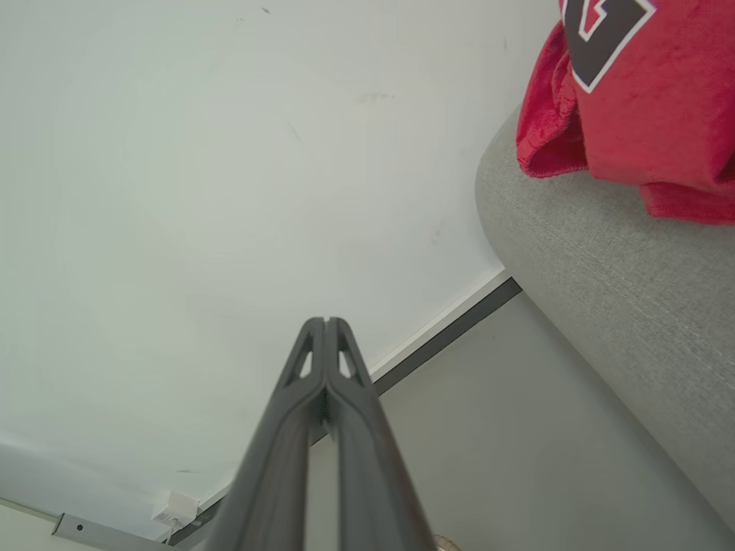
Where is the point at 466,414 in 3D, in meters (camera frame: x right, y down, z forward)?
(0.154, 0.218, 0.603)

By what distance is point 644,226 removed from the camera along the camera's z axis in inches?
8.85

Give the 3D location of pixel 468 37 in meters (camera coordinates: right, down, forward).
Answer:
(0.127, -0.302, 0.479)

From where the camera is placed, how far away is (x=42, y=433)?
71.1 centimetres

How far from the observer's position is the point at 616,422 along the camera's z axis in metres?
0.454

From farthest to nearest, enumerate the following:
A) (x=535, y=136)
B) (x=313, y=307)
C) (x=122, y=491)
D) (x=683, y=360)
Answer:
(x=122, y=491)
(x=313, y=307)
(x=535, y=136)
(x=683, y=360)

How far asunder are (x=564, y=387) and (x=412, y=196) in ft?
1.105

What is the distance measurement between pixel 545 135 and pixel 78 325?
0.729 m

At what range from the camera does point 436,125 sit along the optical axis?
20.80 inches

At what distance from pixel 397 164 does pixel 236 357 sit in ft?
1.468

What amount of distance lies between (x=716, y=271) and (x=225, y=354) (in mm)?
668

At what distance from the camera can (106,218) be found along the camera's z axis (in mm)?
514

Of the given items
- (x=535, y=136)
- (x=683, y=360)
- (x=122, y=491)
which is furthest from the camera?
(x=122, y=491)

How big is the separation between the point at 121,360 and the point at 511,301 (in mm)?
712

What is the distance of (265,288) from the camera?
2.023 ft

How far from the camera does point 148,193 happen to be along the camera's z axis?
50.6 centimetres

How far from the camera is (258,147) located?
0.502 meters

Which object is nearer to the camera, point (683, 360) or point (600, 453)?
point (683, 360)

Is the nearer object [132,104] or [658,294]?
[658,294]

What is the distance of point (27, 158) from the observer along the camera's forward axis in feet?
1.486

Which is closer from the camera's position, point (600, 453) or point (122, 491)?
point (600, 453)

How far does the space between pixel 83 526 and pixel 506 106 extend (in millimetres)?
1085

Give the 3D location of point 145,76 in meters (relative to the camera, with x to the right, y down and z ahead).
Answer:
(-0.277, -0.250, 0.434)
